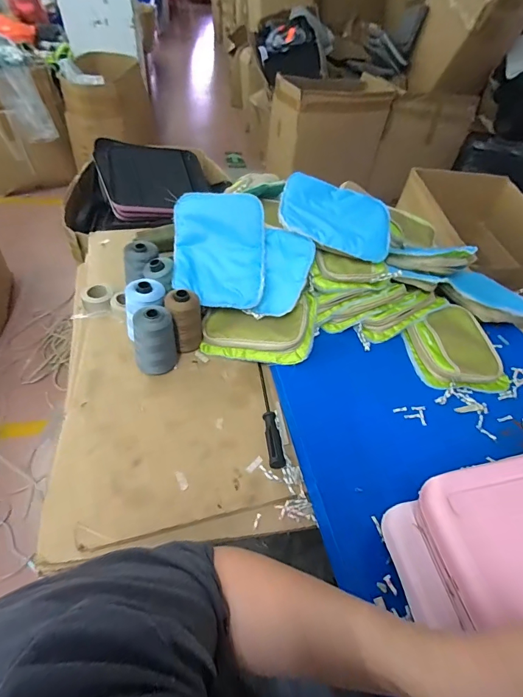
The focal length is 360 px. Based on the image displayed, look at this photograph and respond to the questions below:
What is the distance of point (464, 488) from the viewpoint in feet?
1.325

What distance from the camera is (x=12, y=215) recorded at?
1.569 m

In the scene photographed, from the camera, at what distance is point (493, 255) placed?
146.5 cm

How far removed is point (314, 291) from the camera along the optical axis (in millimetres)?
706

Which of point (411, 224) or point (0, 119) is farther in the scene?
point (0, 119)

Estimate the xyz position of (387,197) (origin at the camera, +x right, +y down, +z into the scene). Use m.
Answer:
(0.827, -0.989, 2.351)

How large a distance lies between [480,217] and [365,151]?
985 millimetres

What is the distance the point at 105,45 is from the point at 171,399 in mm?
2458

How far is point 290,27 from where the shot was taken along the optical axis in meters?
2.130

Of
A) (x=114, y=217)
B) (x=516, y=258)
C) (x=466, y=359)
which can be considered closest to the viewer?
(x=466, y=359)

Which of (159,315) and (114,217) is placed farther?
(114,217)

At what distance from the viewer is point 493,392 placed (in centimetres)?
65.8

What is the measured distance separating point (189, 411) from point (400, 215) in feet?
2.618

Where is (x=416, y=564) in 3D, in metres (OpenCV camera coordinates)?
(0.171, 0.239, 0.409)

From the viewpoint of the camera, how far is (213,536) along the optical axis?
1.565 ft

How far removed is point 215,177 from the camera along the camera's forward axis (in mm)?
1262

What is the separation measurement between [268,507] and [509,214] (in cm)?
139.8

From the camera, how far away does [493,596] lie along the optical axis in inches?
13.22

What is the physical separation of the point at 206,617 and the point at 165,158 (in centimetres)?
116.2

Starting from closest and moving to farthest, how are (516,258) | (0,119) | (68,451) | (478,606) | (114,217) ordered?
(478,606), (68,451), (114,217), (516,258), (0,119)

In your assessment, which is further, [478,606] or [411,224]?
[411,224]

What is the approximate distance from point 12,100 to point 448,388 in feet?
7.539

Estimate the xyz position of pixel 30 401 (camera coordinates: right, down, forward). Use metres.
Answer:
(-0.869, 0.200, 1.372)
